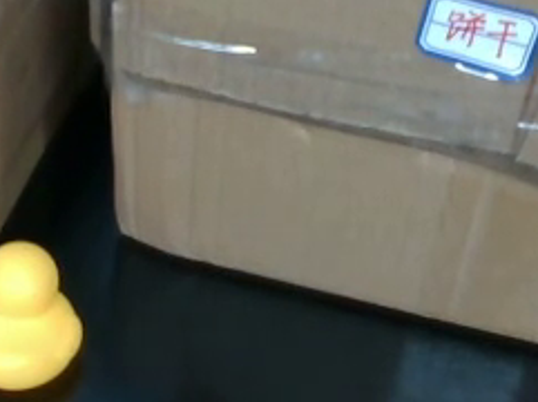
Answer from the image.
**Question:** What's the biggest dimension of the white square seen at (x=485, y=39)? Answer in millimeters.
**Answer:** 38 millimeters.

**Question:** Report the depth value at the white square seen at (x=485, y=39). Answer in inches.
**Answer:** 17.2 inches.

